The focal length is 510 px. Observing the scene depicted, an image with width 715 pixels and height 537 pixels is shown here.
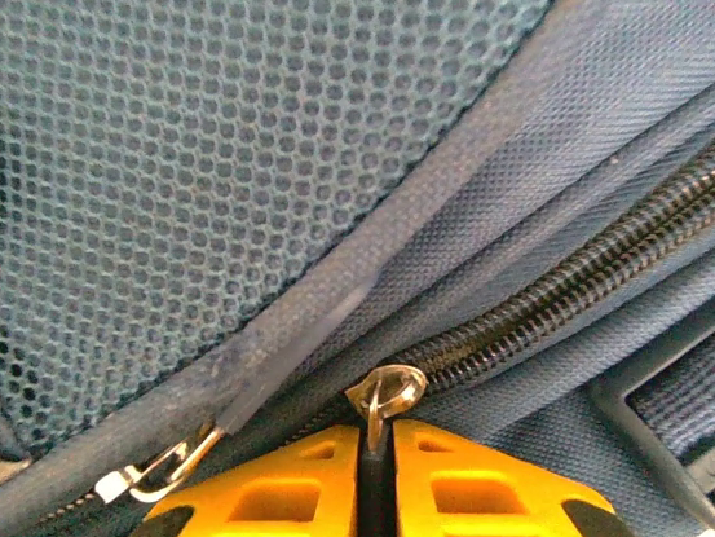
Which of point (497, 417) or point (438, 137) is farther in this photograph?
point (497, 417)

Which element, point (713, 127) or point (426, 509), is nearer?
point (426, 509)

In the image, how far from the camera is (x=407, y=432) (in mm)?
85

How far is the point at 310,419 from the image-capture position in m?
0.089

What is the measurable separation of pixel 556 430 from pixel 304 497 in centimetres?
5.4

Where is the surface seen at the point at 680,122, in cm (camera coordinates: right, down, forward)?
(5.5, -2.5, 8.3)

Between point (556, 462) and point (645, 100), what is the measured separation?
6.8 centimetres

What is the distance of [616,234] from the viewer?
87mm

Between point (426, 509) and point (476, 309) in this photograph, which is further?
point (476, 309)

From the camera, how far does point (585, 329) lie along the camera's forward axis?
91mm

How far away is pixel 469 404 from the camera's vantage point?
0.302 feet

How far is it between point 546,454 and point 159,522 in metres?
0.071

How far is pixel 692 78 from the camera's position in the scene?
3.19 inches

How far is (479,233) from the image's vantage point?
8.0 cm

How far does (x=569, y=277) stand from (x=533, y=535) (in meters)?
0.045

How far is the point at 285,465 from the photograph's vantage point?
0.075m

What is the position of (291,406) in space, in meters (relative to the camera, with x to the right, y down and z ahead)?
(-0.011, 0.024, 0.087)

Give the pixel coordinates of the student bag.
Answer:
[217,146]
